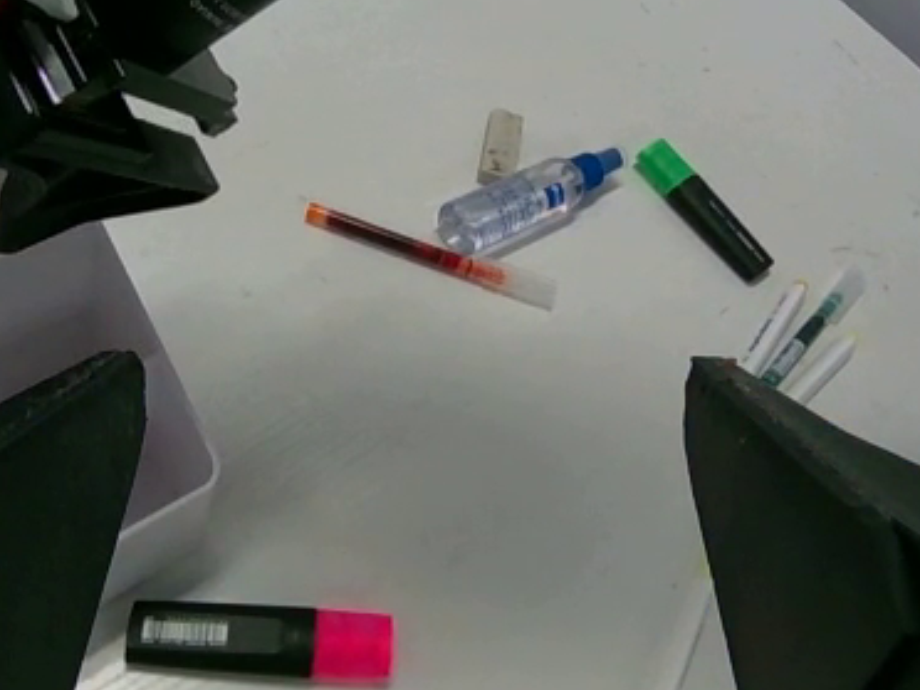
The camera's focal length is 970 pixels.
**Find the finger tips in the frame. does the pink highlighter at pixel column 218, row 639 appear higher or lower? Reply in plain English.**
In the frame, the pink highlighter at pixel column 218, row 639 appears lower than the finger tips.

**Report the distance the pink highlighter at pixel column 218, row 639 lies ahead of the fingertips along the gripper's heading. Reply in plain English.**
The approach depth from the fingertips to the pink highlighter at pixel column 218, row 639 is about 0.045 meters.

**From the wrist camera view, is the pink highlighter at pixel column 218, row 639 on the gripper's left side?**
yep

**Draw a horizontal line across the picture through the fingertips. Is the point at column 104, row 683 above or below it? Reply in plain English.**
In the picture, the point at column 104, row 683 is below the fingertips.

